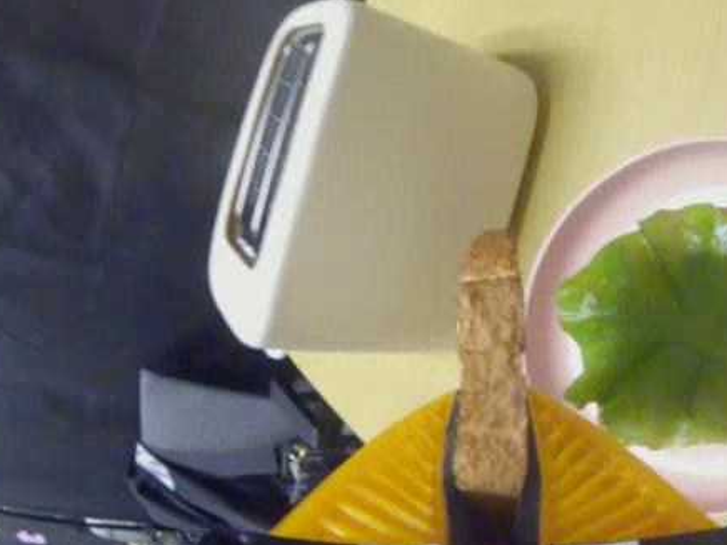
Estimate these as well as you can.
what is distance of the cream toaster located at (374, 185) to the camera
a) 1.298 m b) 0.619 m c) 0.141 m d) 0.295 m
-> d)
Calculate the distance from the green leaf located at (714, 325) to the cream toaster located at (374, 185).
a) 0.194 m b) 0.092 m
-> a)
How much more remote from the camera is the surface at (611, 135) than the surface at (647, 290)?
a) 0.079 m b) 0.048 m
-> b)
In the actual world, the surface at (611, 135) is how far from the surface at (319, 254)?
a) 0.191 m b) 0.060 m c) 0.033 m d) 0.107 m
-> a)
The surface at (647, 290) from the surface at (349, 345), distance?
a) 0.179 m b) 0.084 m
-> a)
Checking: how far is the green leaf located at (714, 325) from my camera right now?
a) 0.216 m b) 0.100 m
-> a)
